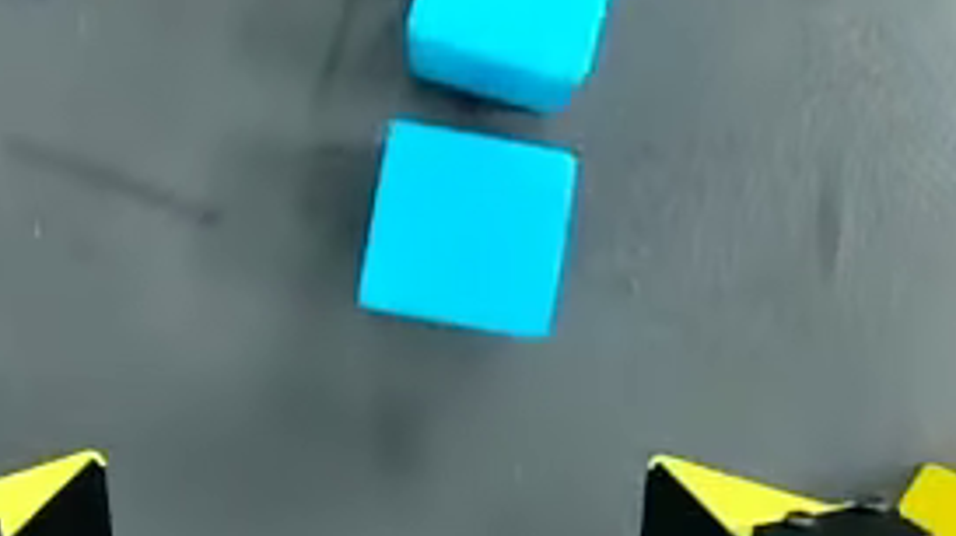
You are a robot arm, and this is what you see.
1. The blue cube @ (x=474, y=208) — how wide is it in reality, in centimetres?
3.1
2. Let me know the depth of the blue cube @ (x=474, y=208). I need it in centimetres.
11.4
